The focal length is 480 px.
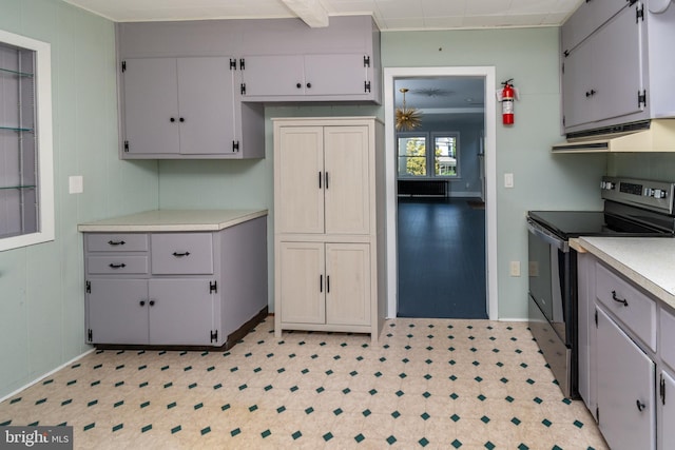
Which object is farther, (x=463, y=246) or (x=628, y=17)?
(x=463, y=246)

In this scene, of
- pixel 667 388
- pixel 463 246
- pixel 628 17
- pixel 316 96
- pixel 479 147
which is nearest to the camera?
pixel 667 388

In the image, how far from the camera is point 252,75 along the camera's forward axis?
340 cm

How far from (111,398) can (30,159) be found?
141 centimetres

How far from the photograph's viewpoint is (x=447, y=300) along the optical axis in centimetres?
426

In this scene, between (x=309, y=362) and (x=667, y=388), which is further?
(x=309, y=362)

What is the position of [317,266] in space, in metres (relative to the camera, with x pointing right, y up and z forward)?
(-0.14, -0.29, 3.38)

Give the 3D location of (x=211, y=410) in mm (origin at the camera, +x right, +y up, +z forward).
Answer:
(-623, -918, 2393)

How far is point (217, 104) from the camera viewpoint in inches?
135

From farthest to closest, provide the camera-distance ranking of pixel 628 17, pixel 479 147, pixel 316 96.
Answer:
pixel 479 147 → pixel 316 96 → pixel 628 17

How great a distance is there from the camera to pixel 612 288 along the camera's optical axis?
1.89 metres

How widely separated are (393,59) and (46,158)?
2.46 meters

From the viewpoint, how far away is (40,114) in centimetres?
275

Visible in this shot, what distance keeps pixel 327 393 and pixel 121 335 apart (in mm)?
1462

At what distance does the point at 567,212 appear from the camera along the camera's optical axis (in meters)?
3.47

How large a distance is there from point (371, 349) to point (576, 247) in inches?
57.9

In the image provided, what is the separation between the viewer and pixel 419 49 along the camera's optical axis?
12.1ft

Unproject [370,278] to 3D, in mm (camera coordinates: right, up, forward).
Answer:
(229, -370, 3328)

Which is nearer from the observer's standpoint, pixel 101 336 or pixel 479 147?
pixel 101 336

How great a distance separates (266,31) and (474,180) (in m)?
12.8

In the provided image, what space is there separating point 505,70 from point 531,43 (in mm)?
254

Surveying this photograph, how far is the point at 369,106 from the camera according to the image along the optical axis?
12.3 ft

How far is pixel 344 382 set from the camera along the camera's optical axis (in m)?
2.71
